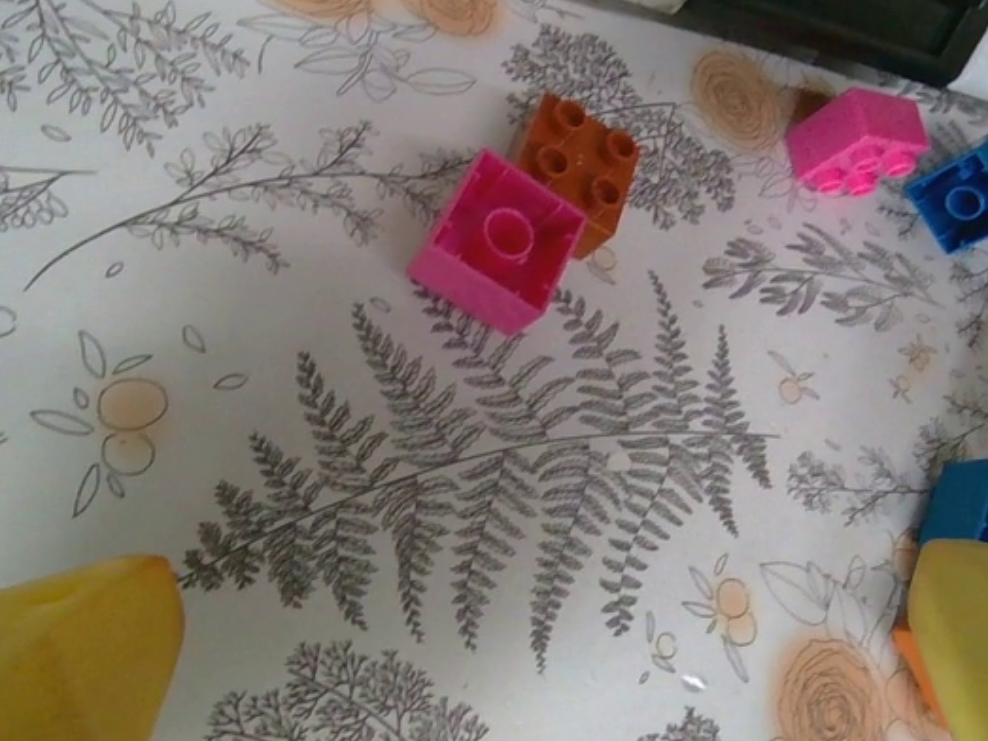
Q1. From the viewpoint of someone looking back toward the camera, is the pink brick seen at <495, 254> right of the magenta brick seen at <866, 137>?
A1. Yes

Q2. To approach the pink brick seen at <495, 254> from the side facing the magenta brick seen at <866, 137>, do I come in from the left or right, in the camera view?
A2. Right

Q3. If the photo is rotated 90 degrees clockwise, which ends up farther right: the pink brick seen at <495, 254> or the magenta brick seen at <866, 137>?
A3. The magenta brick

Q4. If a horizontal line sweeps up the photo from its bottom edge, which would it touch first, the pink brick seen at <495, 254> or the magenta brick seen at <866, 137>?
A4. The pink brick

